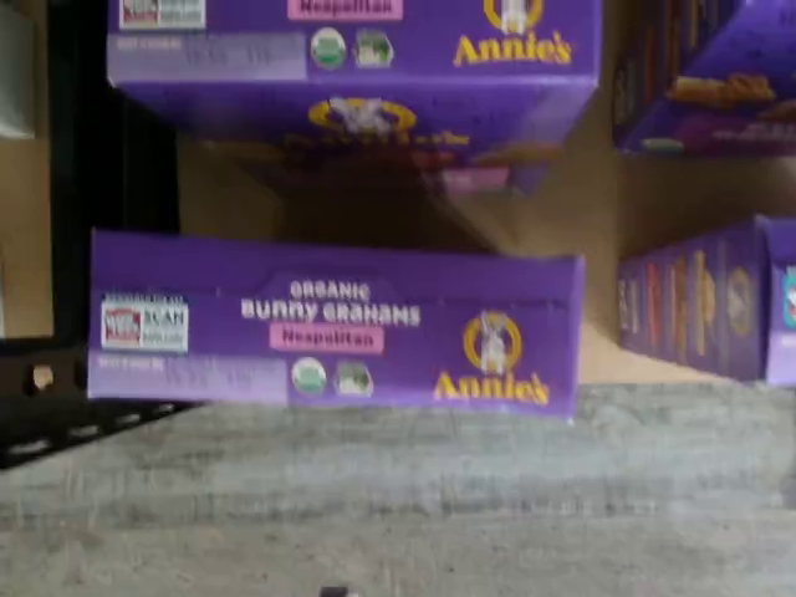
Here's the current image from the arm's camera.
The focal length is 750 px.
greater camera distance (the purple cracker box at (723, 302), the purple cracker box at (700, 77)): the purple cracker box at (700, 77)
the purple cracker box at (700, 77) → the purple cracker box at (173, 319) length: 20 cm
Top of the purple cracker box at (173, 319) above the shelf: 20 cm
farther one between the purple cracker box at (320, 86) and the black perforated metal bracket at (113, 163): the black perforated metal bracket
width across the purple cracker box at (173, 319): 4 cm
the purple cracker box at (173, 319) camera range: 21 cm
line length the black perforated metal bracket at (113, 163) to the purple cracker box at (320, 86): 20 cm
